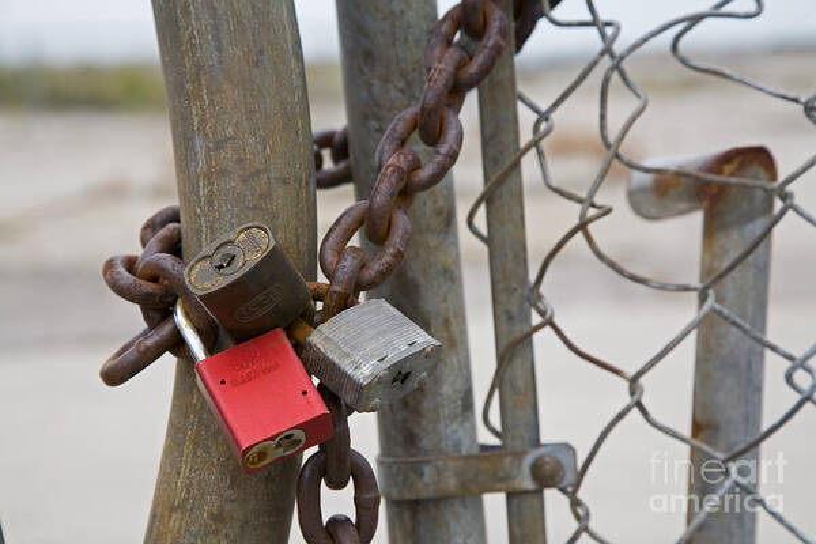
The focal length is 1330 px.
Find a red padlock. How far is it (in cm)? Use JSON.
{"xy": [259, 396], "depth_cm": 51.5}
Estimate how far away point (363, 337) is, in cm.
51.9
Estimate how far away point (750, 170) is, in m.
0.737
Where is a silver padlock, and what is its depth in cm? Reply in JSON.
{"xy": [367, 354], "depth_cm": 51.2}
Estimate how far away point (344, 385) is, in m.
0.514
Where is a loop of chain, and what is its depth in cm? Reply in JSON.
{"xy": [336, 442], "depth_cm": 54.1}
